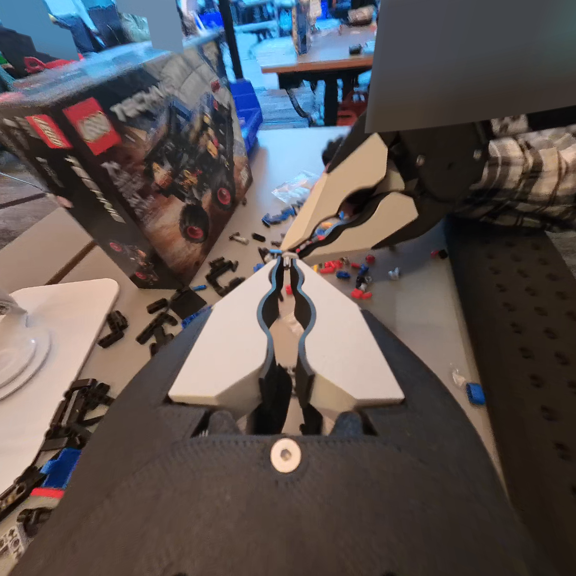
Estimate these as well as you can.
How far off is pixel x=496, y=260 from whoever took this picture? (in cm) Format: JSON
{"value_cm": 25}
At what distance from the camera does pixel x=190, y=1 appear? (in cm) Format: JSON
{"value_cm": 237}
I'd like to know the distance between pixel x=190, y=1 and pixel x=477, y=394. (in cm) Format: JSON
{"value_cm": 378}
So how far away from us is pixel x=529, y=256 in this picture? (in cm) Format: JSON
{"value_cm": 25}
